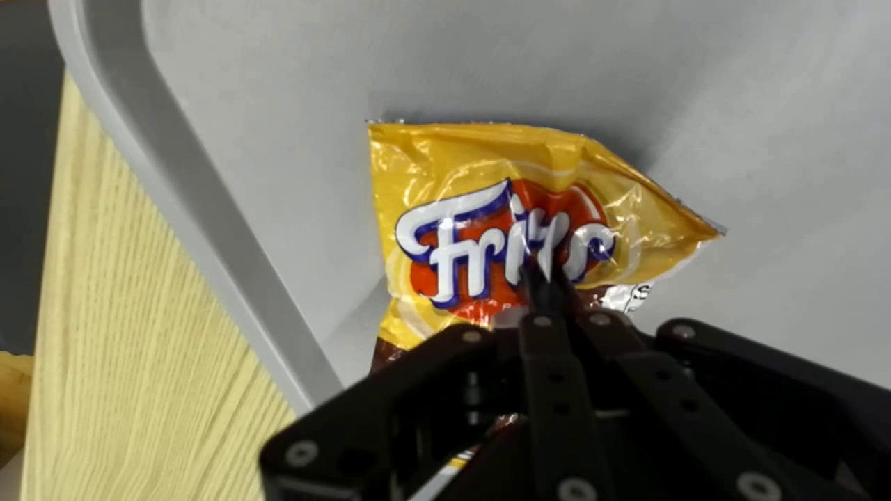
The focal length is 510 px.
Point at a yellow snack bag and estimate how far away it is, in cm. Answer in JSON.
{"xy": [496, 192], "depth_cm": 16.2}
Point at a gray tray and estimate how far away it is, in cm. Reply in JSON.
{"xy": [728, 89], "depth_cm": 16.6}
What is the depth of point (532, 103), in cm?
17.4
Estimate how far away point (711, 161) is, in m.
0.178
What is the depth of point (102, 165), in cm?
20.4
